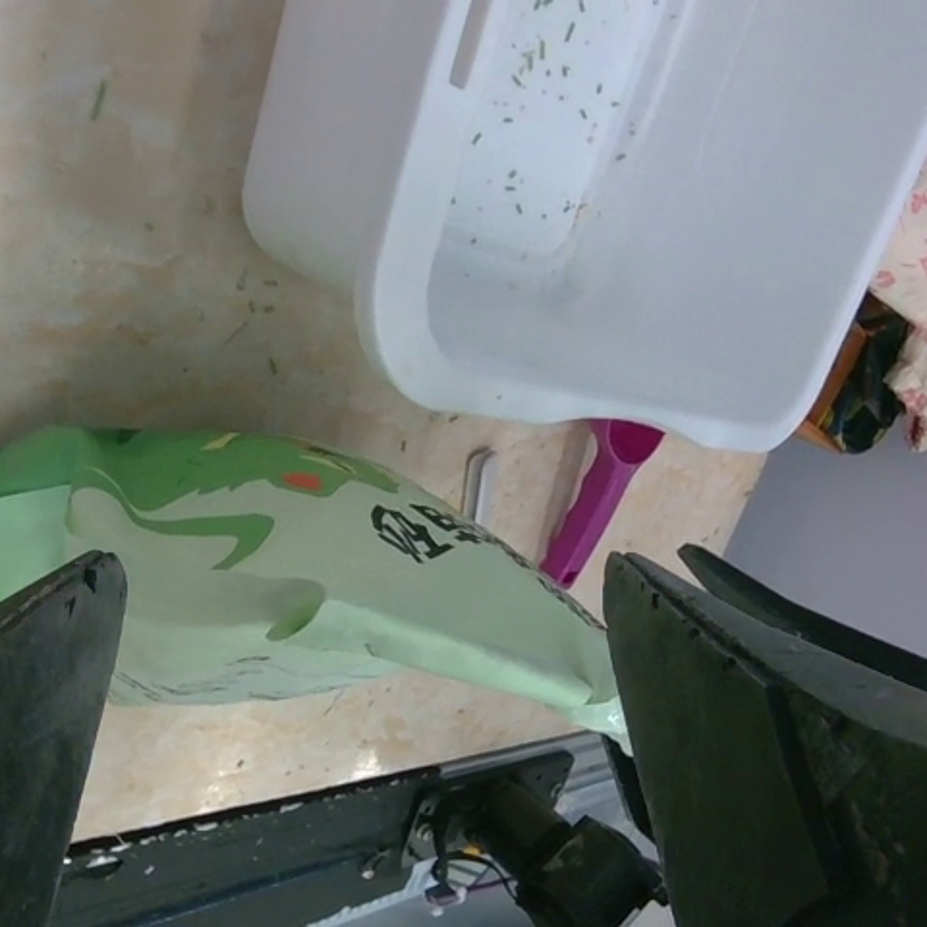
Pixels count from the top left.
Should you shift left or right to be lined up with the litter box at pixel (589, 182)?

right

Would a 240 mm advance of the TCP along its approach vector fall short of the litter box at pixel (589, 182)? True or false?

true

